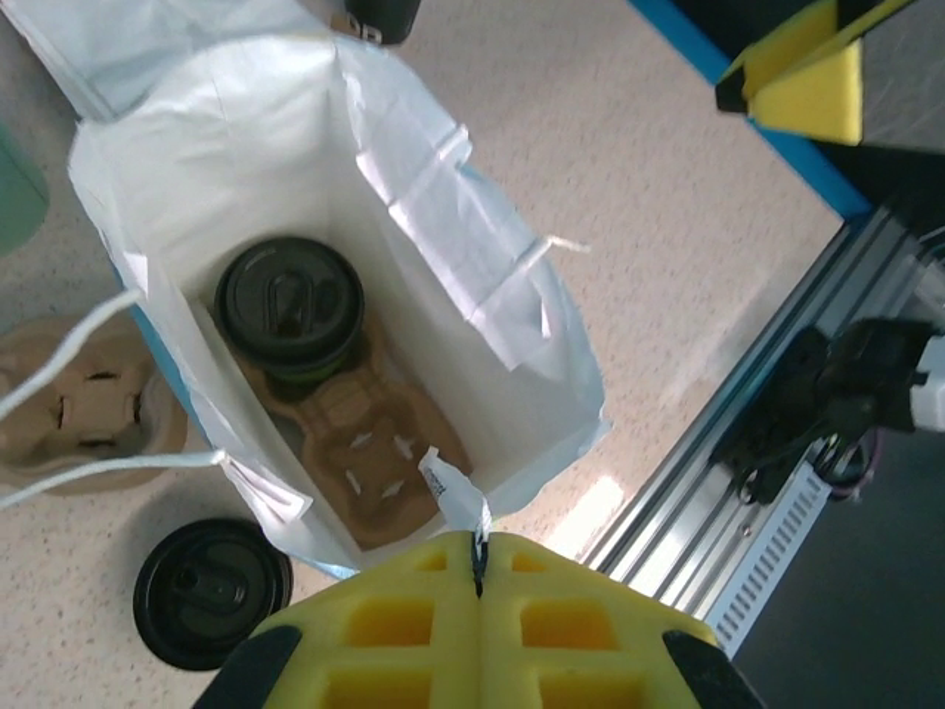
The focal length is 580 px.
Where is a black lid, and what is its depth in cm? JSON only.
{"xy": [288, 305], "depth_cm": 34.2}
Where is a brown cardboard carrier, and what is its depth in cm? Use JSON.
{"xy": [371, 461], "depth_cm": 43.4}
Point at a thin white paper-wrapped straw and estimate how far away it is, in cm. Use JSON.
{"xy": [455, 489], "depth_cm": 11.3}
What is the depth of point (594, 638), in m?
0.071
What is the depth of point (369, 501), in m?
0.426
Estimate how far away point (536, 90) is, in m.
0.601
